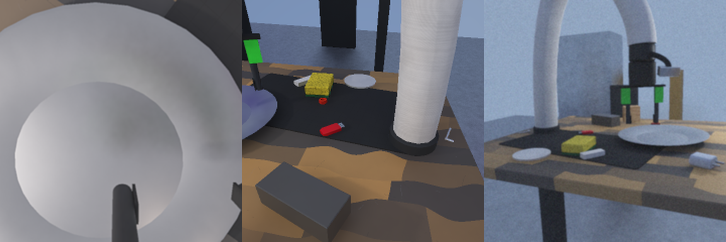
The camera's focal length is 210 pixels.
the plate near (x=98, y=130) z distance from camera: 178 mm
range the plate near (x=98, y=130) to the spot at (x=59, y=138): 34 mm
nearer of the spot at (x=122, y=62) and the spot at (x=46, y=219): the spot at (x=122, y=62)
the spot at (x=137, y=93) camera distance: 172 mm
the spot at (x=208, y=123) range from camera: 172 mm
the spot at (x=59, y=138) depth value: 178 mm
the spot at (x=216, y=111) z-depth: 168 mm
